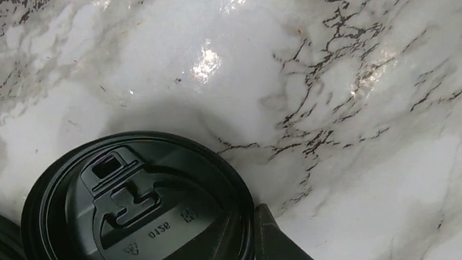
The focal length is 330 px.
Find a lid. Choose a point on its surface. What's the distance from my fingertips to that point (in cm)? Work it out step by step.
Where the fingertips would meet: pixel (247, 211), depth ~ 14.9 cm
Lid: pixel (124, 199), depth ~ 14.3 cm
Forward = object depth - fingertip depth = 14.3 - 14.9 = -0.6 cm
Right of the fingertips ~ -5.3 cm
Down from the fingertips ~ -0.6 cm
Total distance = sqrt(forward**2 + right**2 + down**2) = sqrt((-0.6)**2 + (-5.3)**2 + (-0.6)**2) = 5.4 cm
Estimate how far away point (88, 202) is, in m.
0.144
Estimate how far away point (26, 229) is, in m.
0.143
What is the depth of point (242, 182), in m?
0.146
